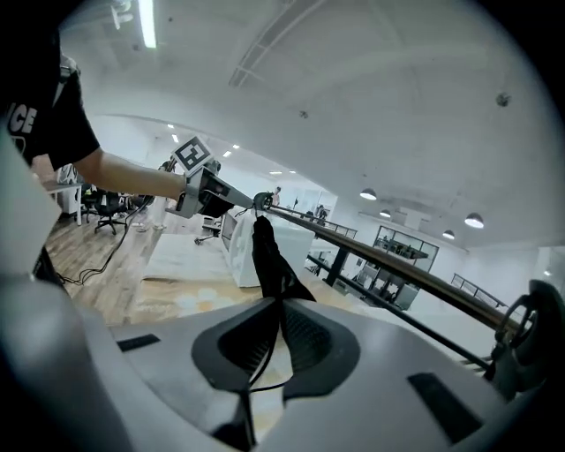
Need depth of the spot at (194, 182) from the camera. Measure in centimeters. Close to 20.9 centimeters.
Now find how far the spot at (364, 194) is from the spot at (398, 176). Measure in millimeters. Just about 1307 millimeters.
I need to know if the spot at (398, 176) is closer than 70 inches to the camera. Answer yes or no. no
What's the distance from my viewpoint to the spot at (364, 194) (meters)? It's about 3.549 meters away.
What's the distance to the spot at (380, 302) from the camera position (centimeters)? 55.7 centimeters, roughly.
